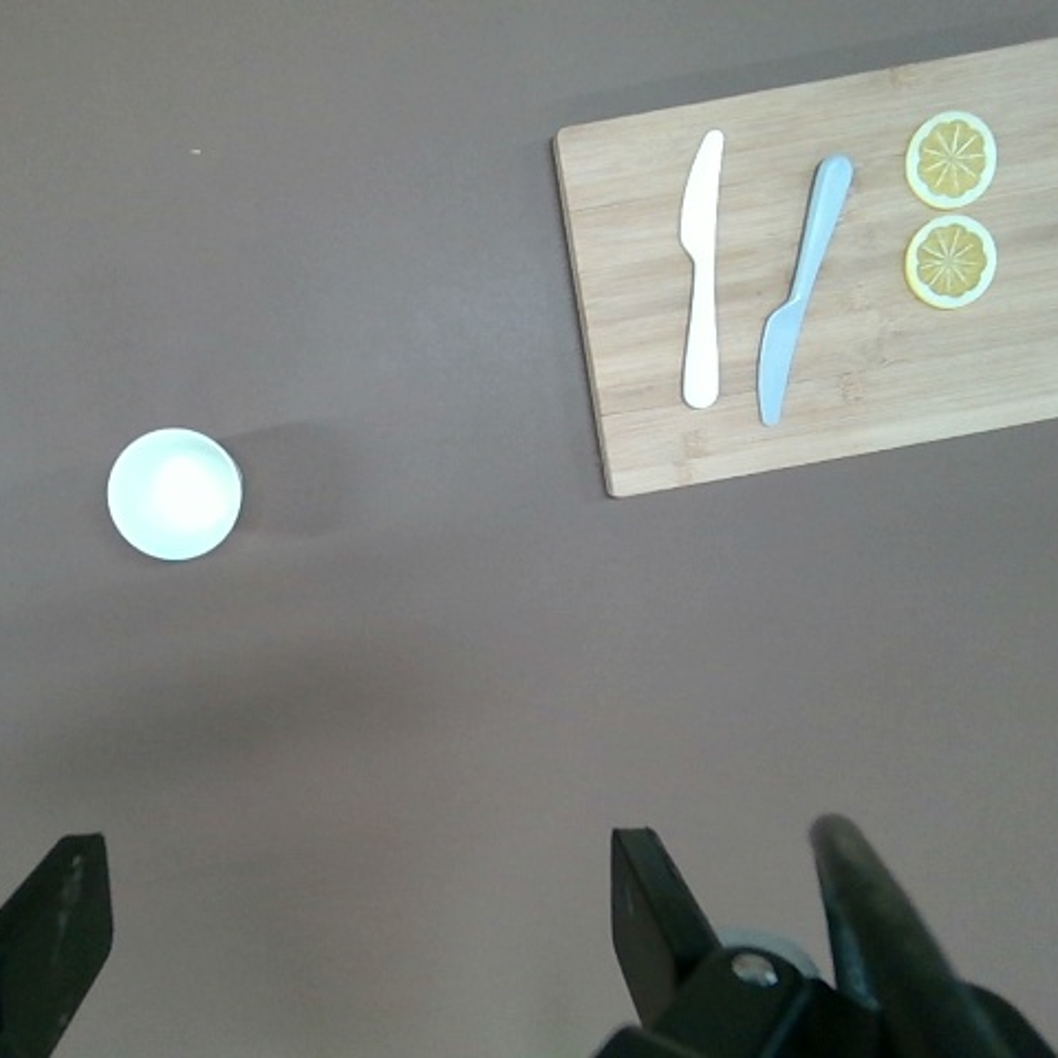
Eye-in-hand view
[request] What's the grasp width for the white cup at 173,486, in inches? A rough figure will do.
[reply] Somewhere near 3 inches.
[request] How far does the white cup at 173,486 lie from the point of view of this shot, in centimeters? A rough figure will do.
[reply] I'd say 52 centimeters.
